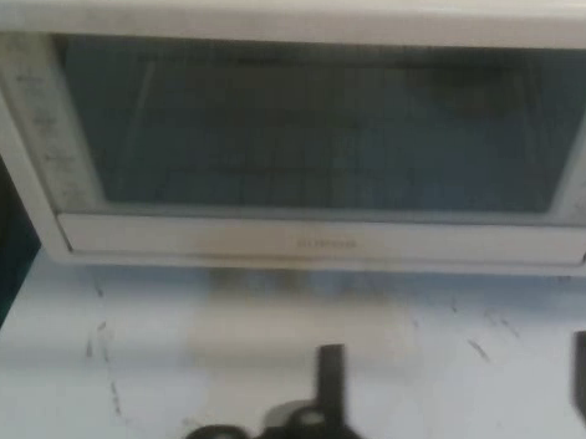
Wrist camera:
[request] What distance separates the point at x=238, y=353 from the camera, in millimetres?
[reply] 548 mm.
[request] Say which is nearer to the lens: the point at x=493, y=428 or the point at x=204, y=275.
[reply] The point at x=493, y=428.
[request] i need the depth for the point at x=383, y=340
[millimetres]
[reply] 552 mm.
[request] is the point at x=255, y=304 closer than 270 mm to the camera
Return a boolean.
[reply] False
